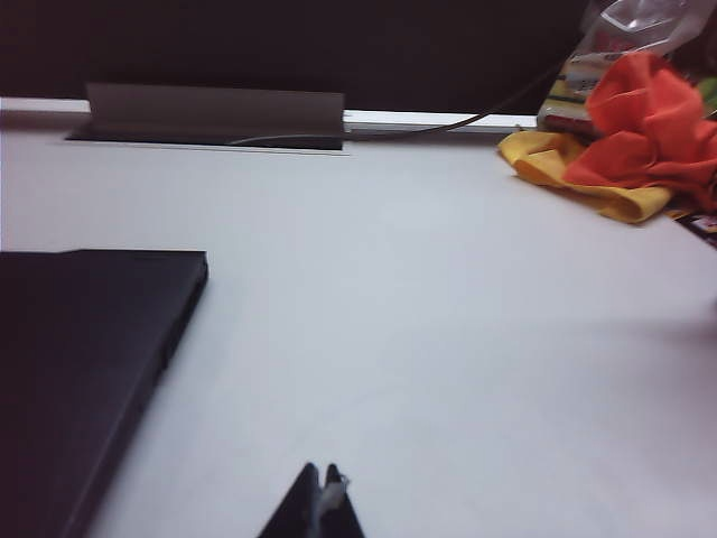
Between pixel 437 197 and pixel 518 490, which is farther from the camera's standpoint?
pixel 437 197

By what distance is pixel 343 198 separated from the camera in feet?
1.809

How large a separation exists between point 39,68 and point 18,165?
226 millimetres

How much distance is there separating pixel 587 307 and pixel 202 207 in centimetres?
37.0

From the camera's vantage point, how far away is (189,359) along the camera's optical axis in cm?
32.5

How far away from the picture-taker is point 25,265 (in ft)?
1.222

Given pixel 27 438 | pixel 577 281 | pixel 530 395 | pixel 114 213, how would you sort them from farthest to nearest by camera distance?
1. pixel 114 213
2. pixel 577 281
3. pixel 530 395
4. pixel 27 438

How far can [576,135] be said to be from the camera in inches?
25.76

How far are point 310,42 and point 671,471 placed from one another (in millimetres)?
673

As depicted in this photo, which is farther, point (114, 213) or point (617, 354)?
point (114, 213)

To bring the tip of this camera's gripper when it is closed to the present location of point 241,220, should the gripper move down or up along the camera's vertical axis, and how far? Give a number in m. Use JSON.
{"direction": "up", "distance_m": 0.083}

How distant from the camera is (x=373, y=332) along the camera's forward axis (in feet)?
1.162

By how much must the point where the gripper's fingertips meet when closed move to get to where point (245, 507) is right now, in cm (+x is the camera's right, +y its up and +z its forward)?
(-4.7, -7.5, 14.3)

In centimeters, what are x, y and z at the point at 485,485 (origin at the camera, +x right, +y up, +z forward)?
(6.0, -10.8, 25.3)

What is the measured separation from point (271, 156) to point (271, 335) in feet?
1.217

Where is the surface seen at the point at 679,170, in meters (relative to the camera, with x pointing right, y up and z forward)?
(0.345, 0.106, 0.561)

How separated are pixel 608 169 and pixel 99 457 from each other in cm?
57.2

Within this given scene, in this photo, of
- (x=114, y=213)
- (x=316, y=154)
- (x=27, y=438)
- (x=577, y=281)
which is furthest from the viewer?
(x=316, y=154)

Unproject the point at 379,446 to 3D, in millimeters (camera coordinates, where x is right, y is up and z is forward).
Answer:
(8, -95, 271)

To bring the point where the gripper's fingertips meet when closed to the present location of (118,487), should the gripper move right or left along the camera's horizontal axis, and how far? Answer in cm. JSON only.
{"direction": "left", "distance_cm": 11.0}

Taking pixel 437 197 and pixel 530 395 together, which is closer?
pixel 530 395

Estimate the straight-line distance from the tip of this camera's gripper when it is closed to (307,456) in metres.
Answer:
0.180

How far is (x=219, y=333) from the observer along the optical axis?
0.348m

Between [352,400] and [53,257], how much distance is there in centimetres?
25.5

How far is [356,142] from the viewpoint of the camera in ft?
2.362

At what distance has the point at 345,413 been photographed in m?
0.290

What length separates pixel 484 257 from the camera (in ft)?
1.483
